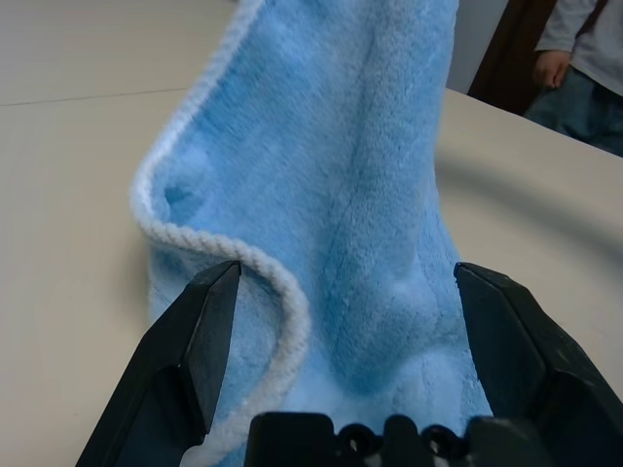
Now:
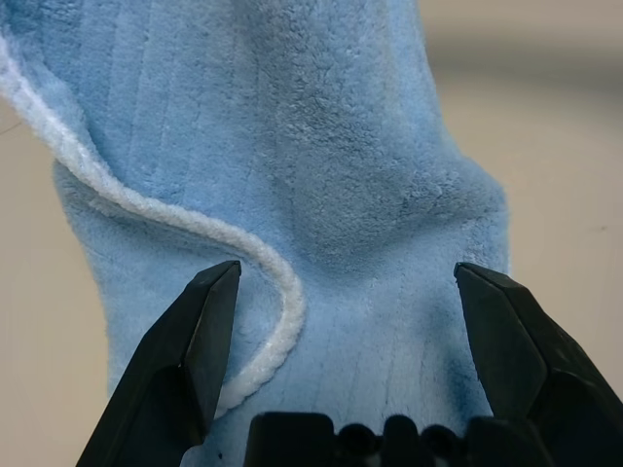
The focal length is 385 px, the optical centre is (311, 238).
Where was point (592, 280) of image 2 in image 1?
hidden
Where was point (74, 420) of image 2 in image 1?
[125, 320]
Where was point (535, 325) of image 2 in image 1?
on the gripper
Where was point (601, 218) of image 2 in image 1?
hidden
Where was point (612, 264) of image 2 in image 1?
hidden
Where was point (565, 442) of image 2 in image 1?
on the gripper
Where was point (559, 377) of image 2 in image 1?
on the gripper
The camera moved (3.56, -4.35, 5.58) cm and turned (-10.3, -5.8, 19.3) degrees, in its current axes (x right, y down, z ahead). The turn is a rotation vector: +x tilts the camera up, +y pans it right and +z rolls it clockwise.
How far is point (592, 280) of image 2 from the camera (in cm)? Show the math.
In image 1: hidden, so can't triangulate
Depth by eye ≈ 17.4 cm
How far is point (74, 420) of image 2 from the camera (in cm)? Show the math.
In image 1: (125, 320)
Lens distortion: small
With the camera's turn undone = (125, 320) rotated by (10.3, 5.8, -19.3) degrees = (199, 295)
Shift in x = 199 - 74 = 125 px
Pixels from centre = 199 - 311 = -112 px
Depth = (focal length × move right - pixels from centre × move ahead) / shift = (385 × 3.56 - (-112) × 5.58) / 125 = (1370.6 - (-624.96)) / 125 = 1995.56 / 125 = 16.0 cm
